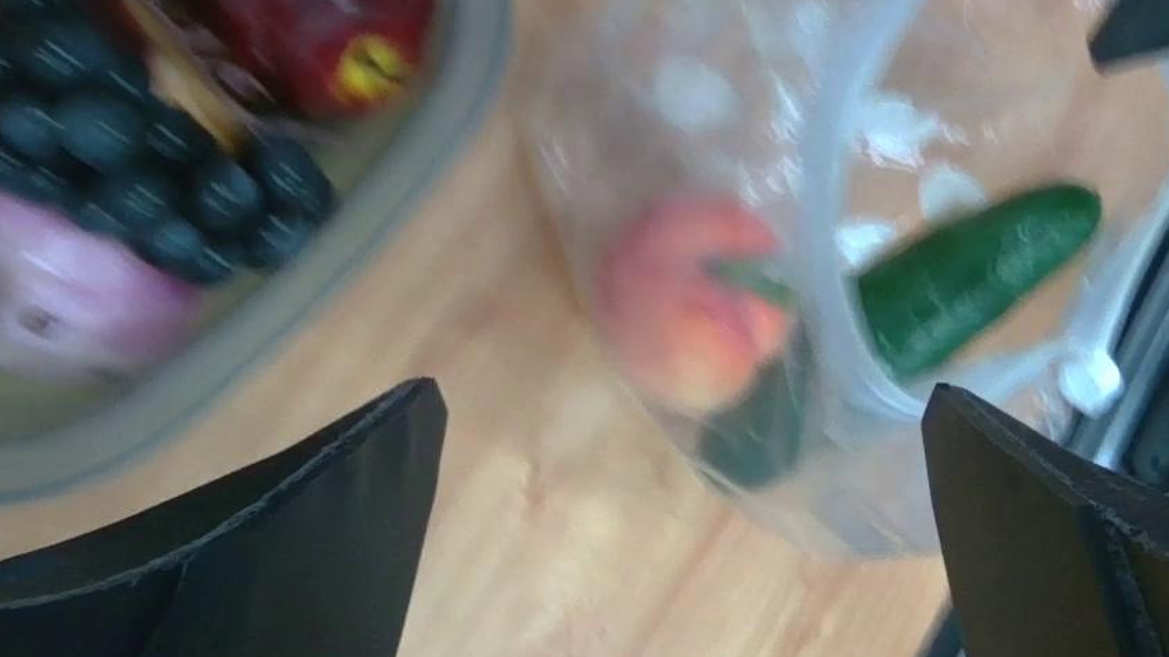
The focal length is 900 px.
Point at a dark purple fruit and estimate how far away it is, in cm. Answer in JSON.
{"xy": [101, 123], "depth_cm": 20.9}
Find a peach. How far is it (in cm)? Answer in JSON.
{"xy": [696, 330], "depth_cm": 28.4}
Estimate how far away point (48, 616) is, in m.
0.058
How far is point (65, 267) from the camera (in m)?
0.252
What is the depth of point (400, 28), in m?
0.284
